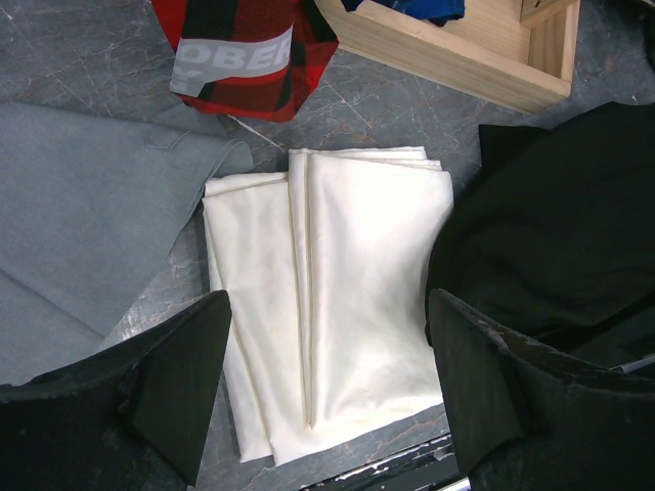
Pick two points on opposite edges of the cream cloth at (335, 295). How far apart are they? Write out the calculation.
Physical size ≈ 24.5 cm
Edge pixels: (324, 153), (348, 440)
Size in the image = √((348 - 324)² + (440 - 153)²) = 288 px
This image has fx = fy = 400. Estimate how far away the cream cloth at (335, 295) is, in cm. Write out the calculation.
Distance = focal length · physical size / size in the image = 400 · 24.5 / 288 = 34.0 cm
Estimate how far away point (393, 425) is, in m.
0.37
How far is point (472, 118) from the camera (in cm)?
41.9
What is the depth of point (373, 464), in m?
0.36
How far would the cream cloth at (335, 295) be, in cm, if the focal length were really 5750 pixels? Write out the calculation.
Distance = focal length · physical size / size in the image = 5750 · 24.5 / 288 = 489.1 cm
